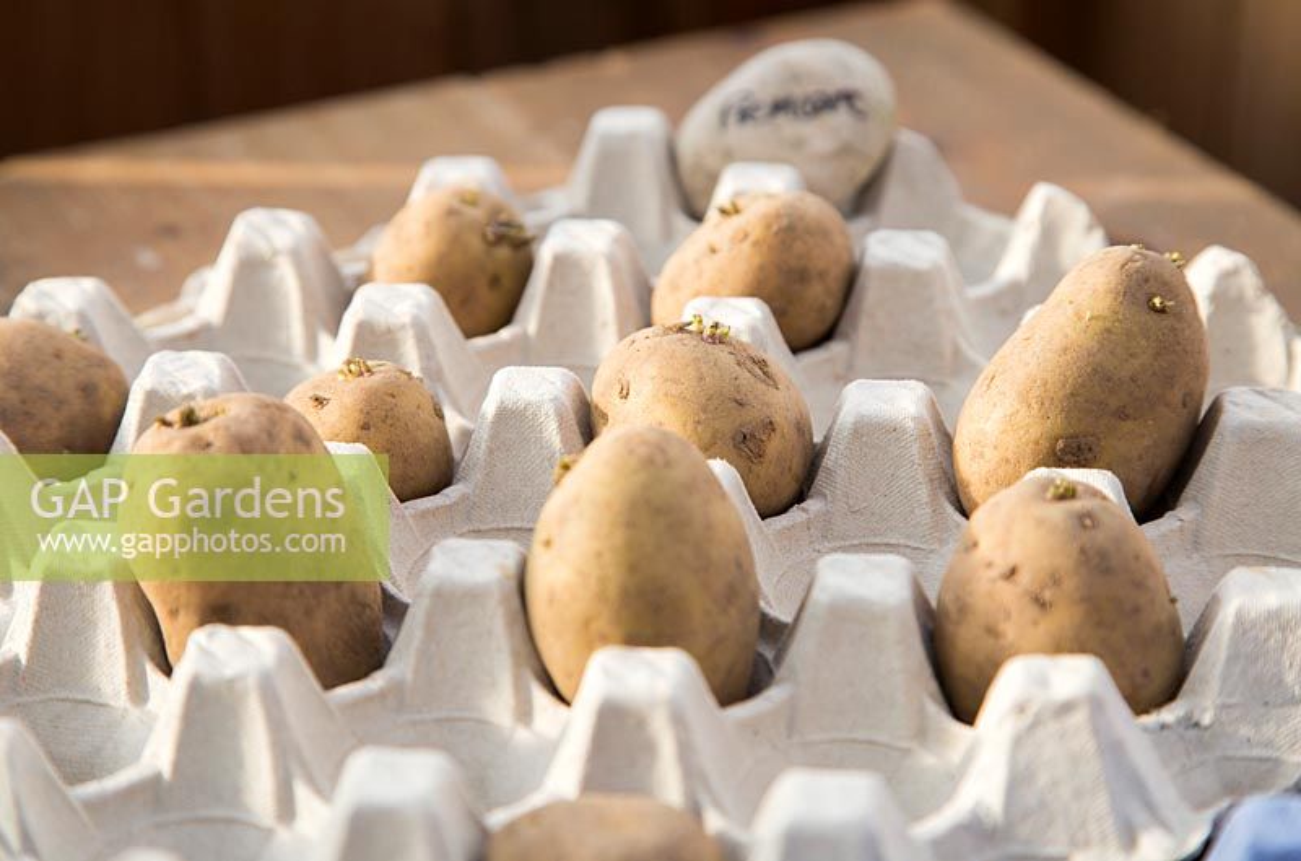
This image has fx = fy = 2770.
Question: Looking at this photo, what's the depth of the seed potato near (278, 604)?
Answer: about 53.3 centimetres

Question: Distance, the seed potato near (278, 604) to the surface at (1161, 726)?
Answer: about 17.1 centimetres

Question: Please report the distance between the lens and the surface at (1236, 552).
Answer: about 58.9 centimetres

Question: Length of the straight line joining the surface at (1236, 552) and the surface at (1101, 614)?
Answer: about 7.7 centimetres

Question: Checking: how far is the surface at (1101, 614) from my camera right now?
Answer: about 52.3 centimetres

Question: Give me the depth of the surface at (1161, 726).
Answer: about 52.7 centimetres

